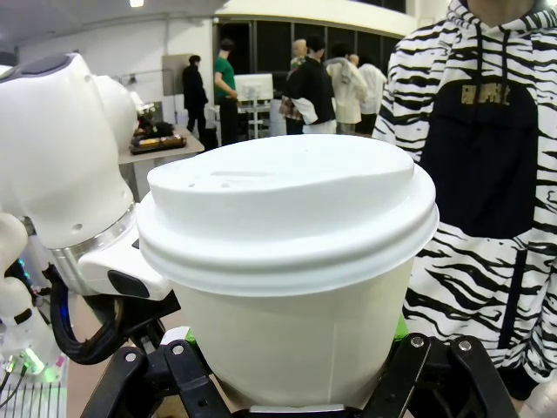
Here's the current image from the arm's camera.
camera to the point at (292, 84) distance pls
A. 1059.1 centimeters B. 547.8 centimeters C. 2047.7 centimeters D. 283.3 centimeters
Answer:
D
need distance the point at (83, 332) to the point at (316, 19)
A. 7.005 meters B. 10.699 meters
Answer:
A
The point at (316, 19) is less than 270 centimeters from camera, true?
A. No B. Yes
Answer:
A
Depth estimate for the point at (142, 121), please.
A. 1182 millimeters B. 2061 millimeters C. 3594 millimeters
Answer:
B
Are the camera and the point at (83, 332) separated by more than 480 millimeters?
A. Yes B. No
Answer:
A
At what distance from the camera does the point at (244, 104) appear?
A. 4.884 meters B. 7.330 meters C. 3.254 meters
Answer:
A
